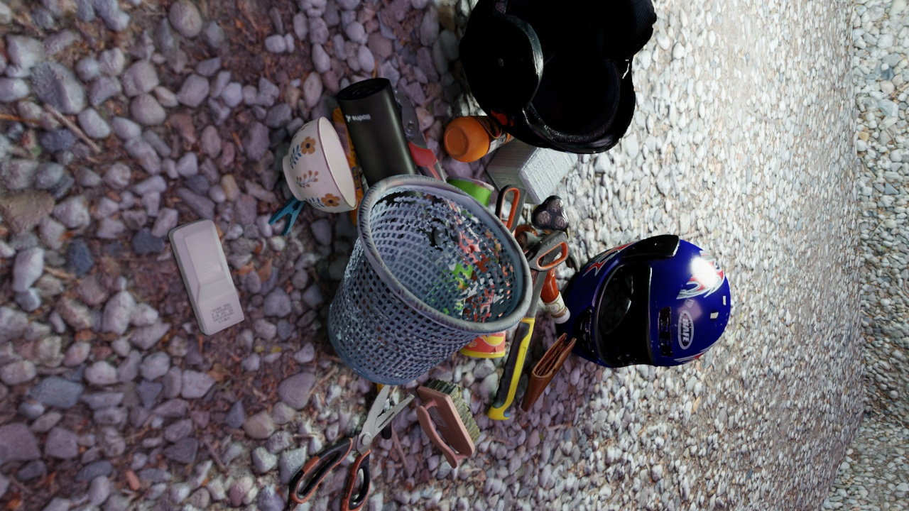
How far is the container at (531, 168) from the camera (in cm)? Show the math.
Opposite edges: (488, 162), (561, 181)
True span across the line of sight ≈ 11.9 cm
Span in pixels = √((561 - 488)² + (181 - 162)²) = 75 px
Focal length ≈ 650 px
Distance from the camera = focal length × true span / span in pixels = 650 × 11.9 / 75 = 103.1 cm
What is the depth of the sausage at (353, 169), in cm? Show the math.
Opposite edges: (337, 107), (356, 222)
True span across the line of sight ≈ 15.0 cm
Span in pixels = √((356 - 337)² + (222 - 107)²) = 117 px
Distance from the camera = focal length × true span / span in pixels = 650 × 15.0 / 117 = 83.3 cm
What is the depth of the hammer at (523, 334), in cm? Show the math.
Opposite edges: (554, 231), (507, 418)
True span across the line of sight ≈ 31.6 cm
Span in pixels = √((554 - 507)² + (418 - 231)²) = 193 px
Distance from the camera = focal length × true span / span in pixels = 650 × 31.6 / 193 = 106.4 cm
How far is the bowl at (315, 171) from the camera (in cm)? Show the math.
Opposite edges: (307, 122), (337, 213)
True span across the line of sight ≈ 11.2 cm
Span in pixels = √((337 - 307)² + (213 - 122)²) = 96 px
Distance from the camera = focal length × true span / span in pixels = 650 × 11.2 / 96 = 75.8 cm
